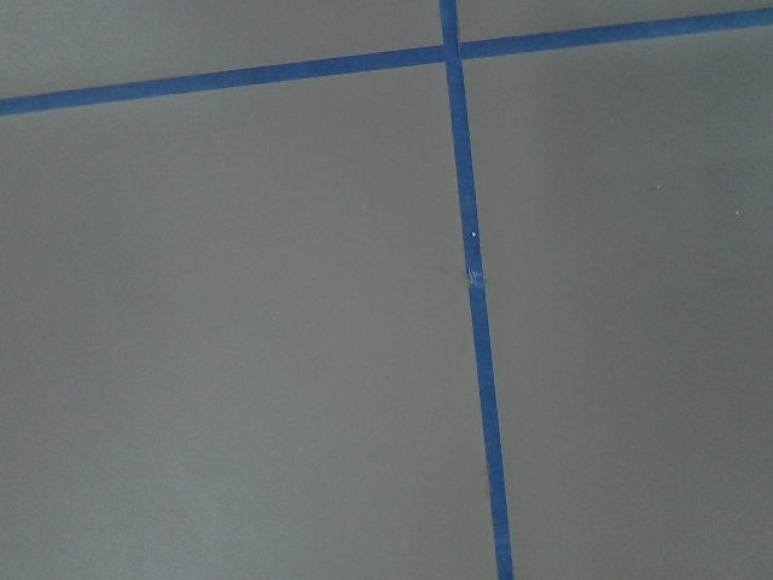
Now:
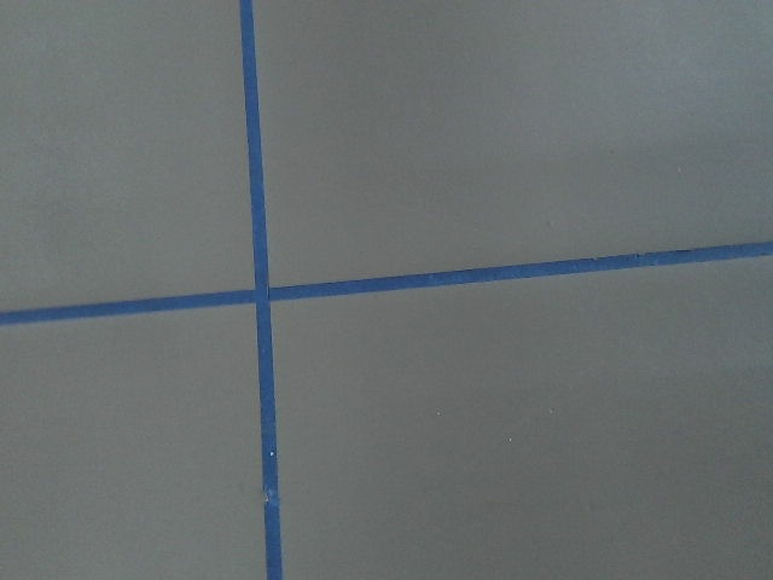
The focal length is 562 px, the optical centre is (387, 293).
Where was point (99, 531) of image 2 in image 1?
[337, 323]
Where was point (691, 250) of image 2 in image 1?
out of view
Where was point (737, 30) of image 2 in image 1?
out of view
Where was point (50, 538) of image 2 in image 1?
[288, 336]
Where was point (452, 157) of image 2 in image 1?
out of view
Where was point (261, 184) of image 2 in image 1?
out of view
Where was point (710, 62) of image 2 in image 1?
out of view
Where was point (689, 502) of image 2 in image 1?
out of view
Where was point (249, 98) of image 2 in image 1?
out of view
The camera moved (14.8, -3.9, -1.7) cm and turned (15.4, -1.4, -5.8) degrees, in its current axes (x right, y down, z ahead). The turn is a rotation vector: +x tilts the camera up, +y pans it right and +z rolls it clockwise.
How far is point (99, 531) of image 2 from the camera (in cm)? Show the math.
Same point in image 1: (337, 323)
Lens distortion: small
With the camera's turn undone = (337, 323) rotated by (-15.4, 1.4, 5.8) degrees = (338, 475)
Parallax in x = 338 - 99 = 239 px
Pixels from centre = 338 - 387 = -49 px
Depth = (focal length * move right - pixels from centre * move ahead) / parallax = (562 * 14.8 - (-49) * (-1.7)) / 239 = (8317.6 - 83.3) / 239 = 8234.3 / 239 = 34.5 cm
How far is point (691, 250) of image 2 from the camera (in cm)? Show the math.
Same point in image 1: out of view, so can't triangulate
Depth ≈ 36.2 cm
